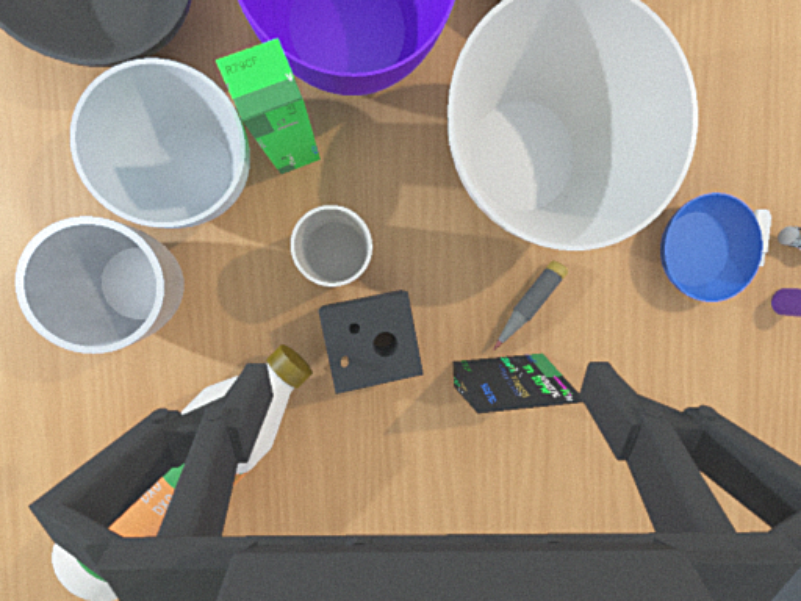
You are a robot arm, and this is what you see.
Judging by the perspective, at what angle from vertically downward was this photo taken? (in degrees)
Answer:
8
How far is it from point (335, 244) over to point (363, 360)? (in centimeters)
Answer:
9
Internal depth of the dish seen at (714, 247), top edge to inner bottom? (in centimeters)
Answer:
2
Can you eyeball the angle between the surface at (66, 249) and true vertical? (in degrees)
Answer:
7
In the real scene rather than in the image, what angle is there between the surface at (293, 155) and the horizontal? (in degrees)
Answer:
90
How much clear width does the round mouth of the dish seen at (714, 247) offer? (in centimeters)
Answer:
9
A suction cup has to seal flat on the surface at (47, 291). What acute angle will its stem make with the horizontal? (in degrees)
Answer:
4
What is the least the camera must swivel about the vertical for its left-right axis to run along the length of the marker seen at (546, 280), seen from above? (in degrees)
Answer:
51
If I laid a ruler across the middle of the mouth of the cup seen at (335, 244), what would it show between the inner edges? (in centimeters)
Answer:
5
